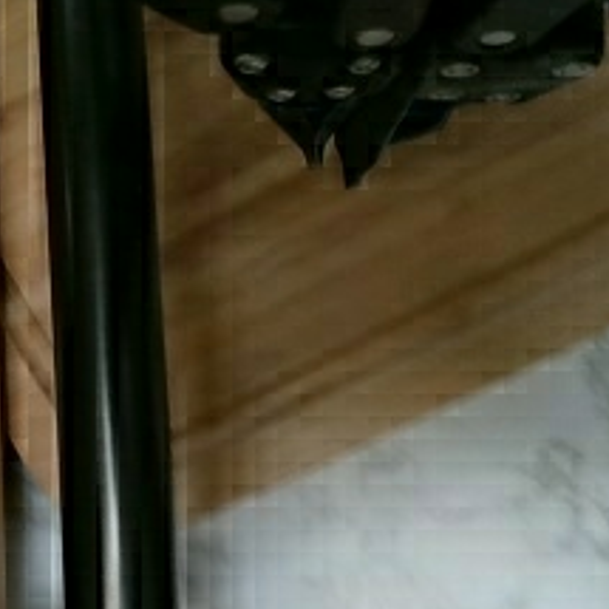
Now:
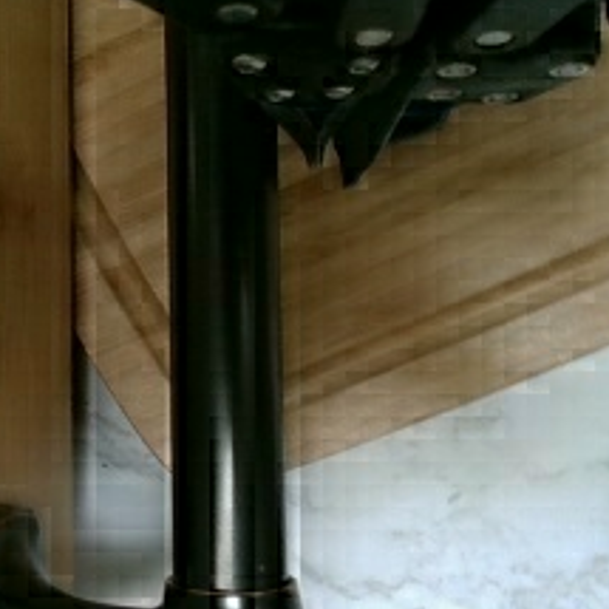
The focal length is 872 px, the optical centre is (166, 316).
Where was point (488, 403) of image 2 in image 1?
[393, 446]
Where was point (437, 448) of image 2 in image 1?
[346, 494]
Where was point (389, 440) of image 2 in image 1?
[298, 487]
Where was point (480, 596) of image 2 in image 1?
out of view
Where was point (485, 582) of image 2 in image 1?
out of view
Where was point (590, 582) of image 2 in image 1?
out of view
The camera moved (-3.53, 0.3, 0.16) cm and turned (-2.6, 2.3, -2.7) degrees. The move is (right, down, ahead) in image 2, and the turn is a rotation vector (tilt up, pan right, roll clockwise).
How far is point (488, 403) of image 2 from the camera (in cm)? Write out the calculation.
In image 1: (393, 446)
Lens distortion: small
With the camera's turn undone = (393, 446) rotated by (2.6, -2.3, 2.7) degrees = (349, 414)
Parallax in x = 349 - 488 = -139 px
Pixels from centre = 349 - 166 = 183 px
Depth = (focal length * move right - pixels from centre * move ahead) / parallax = (872 * (-3.53) - 183 * 0.16) / (-139) = (-3078.16 - 29.28) / (-139) = -3107.44 / (-139) = 22.4 cm
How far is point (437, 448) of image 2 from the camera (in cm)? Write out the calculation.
In image 1: (346, 494)
Lens distortion: small
With the camera's turn undone = (346, 494) rotated by (2.6, -2.3, 2.7) degrees = (301, 459)
Parallax in x = 301 - 437 = -136 px
Pixels from centre = 301 - 166 = 135 px
Depth = (focal length * move right - pixels from centre * move ahead) / parallax = (872 * (-3.53) - 135 * 0.16) / (-136) = (-3078.16 - 21.6) / (-136) = -3099.76 / (-136) = 22.8 cm
